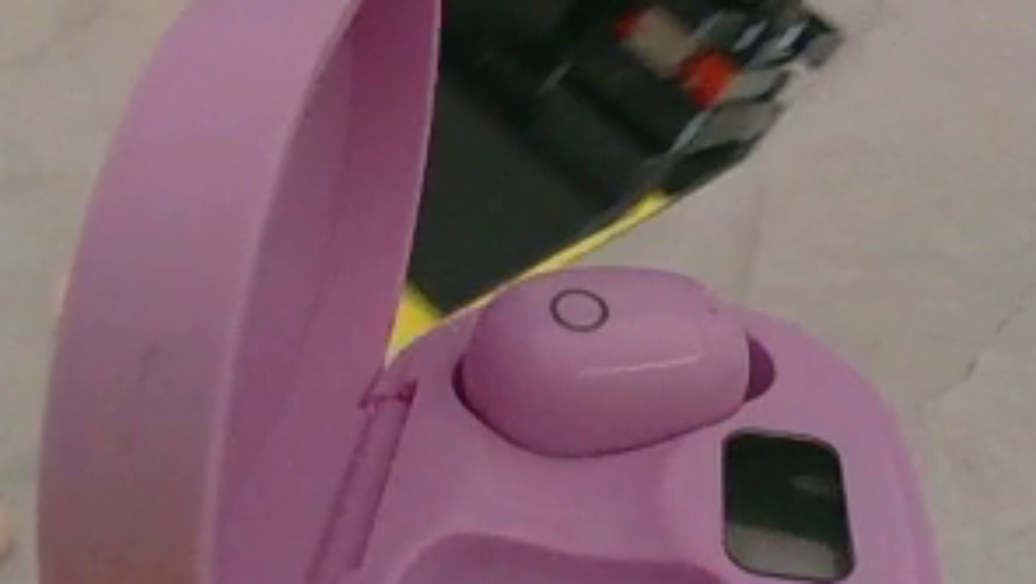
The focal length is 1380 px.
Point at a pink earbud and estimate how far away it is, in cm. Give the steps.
Pixel: (593, 361)
Edge pixels: (460, 363), (747, 363)
Apparent size = 747 - 460 = 287 px
True size ≈ 2.1 cm
Distance = focal length · true size / apparent size = 1380 · 2.1 / 287 = 10.1 cm
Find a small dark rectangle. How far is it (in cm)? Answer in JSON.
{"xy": [782, 477], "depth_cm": 9.3}
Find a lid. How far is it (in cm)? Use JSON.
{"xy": [236, 281], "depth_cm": 5.8}
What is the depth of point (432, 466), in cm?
9.2
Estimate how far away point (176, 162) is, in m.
0.061
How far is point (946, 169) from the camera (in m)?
0.493
